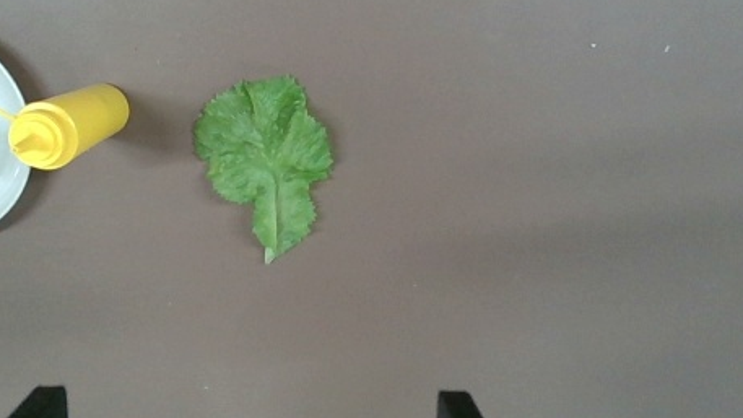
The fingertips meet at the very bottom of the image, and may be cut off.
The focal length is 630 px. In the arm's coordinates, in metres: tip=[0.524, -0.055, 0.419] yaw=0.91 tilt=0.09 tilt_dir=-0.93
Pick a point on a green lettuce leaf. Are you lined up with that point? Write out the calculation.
Green lettuce leaf: at (260, 145)
Spot straight below the gripper: (293, 153)
Gap right in the picture ≈ -0.029 m
Gap up in the picture ≈ 0.006 m
Picture right, in the arm's axes = (cos(yaw), sin(yaw)) = (cos(0.91), sin(0.91)) = (0.614, 0.790)
Picture up, in the arm's axes = (-sin(yaw), cos(yaw)) = (-0.790, 0.614)
Move = gap right · picture right + gap up · picture up = -0.029 · (0.614, 0.790) + 0.006 · (-0.790, 0.614) = (-0.023, -0.019) m
Target = tip + move = (0.524, -0.055) + (-0.023, -0.019) = (0.501, -0.074) m
Distance to move = √((-0.023)² + (-0.019)²) = 0.030 m
Lined up (within 0.02 m)? 0.030 ≥ 0.02, so no
